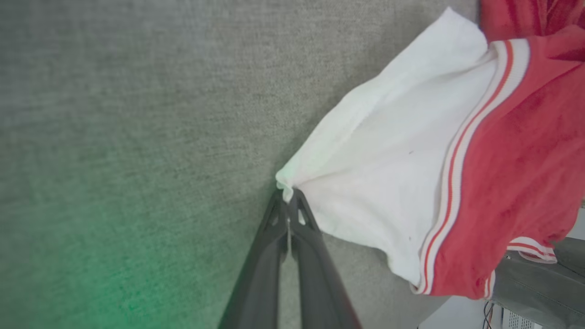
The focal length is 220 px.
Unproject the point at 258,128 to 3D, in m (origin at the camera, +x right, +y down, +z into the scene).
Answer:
(-0.012, -0.017, 0.081)

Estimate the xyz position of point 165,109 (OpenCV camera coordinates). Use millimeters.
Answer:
(-38, -20, 67)

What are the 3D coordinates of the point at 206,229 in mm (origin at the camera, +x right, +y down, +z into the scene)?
(-31, 19, 80)

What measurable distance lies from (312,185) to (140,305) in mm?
76

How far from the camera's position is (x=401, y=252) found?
12.7 centimetres

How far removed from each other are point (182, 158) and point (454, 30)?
129 millimetres

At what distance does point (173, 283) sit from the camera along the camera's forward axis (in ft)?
0.256

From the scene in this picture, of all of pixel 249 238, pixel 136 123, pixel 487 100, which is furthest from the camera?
pixel 487 100

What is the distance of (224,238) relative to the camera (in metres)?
0.083

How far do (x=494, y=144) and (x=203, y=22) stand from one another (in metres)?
0.173

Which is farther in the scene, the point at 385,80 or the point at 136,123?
the point at 385,80

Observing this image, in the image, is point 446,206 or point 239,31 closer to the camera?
point 239,31

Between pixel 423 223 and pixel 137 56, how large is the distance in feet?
0.517

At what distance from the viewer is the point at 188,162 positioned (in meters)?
0.073

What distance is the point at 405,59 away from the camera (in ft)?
0.316

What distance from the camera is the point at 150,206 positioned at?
0.229ft

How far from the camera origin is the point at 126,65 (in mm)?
61

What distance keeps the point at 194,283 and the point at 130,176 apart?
4.4 centimetres

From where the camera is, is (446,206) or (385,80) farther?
(446,206)

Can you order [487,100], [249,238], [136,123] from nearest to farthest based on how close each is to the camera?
[136,123], [249,238], [487,100]

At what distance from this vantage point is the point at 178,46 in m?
0.066

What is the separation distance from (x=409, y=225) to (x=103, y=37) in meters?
0.153

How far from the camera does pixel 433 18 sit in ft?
0.377
